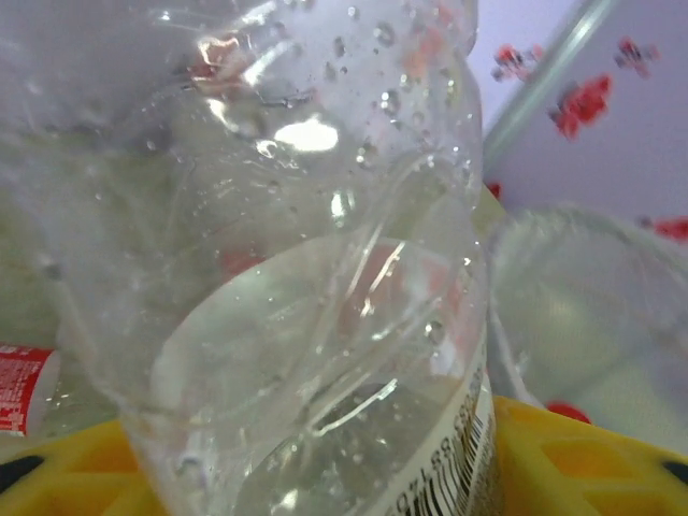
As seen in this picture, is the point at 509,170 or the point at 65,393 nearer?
the point at 65,393

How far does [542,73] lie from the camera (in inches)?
31.35

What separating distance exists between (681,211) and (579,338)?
443 millimetres

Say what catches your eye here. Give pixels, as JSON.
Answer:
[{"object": "bottle", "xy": [302, 270]}]

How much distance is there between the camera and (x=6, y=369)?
29.3 cm

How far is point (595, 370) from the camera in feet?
1.24

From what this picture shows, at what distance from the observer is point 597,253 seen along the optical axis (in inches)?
12.96

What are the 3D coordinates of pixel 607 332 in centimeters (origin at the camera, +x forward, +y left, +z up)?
(36.1, -22.7, -6.5)

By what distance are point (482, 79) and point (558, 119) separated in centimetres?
17.2

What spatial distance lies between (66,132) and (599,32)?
2.711ft

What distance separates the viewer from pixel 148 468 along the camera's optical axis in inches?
2.44

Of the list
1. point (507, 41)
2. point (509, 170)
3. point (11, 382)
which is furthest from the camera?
point (509, 170)

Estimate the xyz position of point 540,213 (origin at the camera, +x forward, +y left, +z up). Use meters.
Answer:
(0.291, -0.136, 0.031)

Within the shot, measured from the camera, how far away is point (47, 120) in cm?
33.7

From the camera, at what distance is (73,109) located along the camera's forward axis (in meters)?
0.34

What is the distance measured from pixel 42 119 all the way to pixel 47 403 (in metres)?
0.23

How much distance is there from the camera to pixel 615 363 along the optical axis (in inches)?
14.38

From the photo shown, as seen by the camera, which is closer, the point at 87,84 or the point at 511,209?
the point at 87,84
